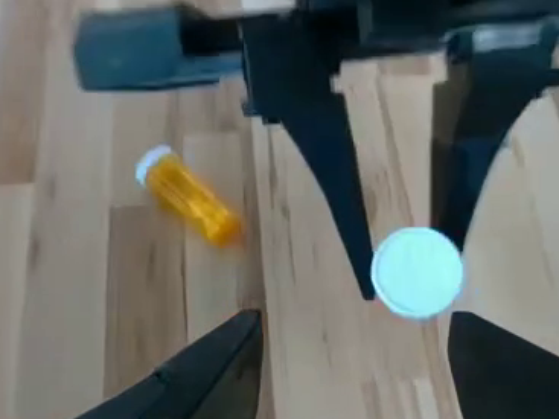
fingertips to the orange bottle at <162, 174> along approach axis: 18.1cm
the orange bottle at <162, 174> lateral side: Left
